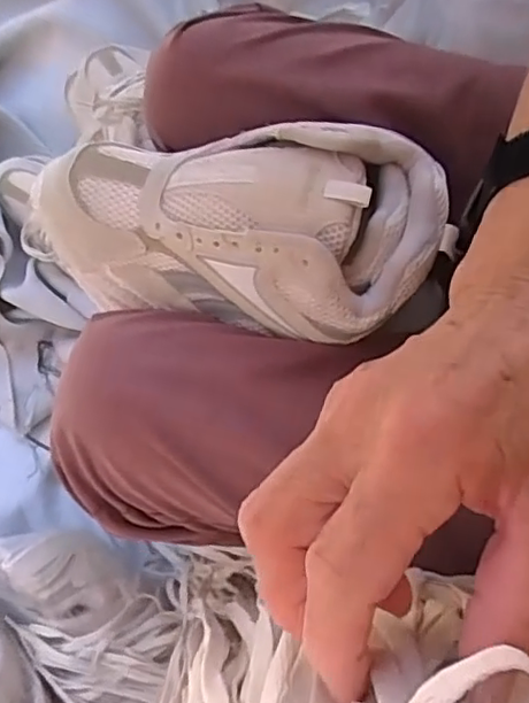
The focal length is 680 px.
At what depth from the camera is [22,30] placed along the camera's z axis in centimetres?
85.2

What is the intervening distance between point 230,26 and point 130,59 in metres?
0.357

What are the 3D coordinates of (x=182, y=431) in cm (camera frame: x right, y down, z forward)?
(-4.2, 3.9, 34.9)

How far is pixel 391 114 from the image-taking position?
0.405m

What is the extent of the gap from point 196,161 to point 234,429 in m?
0.145

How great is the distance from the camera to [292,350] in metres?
0.370

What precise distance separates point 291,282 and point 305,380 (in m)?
0.052

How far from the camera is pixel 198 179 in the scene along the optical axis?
13.99 inches

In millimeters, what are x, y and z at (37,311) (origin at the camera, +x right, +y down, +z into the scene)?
(-262, -49, 777)

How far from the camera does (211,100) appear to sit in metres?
0.406

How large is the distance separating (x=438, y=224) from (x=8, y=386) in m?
0.611

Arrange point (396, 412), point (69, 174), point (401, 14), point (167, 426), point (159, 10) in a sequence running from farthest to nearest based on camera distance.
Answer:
point (159, 10) > point (401, 14) > point (69, 174) > point (167, 426) > point (396, 412)

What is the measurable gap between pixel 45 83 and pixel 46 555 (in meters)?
0.638

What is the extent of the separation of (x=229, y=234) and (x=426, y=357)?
6.89 inches

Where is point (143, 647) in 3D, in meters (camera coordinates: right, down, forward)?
(-0.105, 0.250, 0.609)

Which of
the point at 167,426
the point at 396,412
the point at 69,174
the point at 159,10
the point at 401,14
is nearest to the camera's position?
the point at 396,412

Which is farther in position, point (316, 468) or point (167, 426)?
point (167, 426)

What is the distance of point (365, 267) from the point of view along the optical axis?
363mm

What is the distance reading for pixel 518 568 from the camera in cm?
18.2

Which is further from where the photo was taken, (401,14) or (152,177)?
(401,14)

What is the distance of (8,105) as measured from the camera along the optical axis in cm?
92.9

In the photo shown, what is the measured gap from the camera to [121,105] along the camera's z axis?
64.4cm

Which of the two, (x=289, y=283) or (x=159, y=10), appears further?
(x=159, y=10)
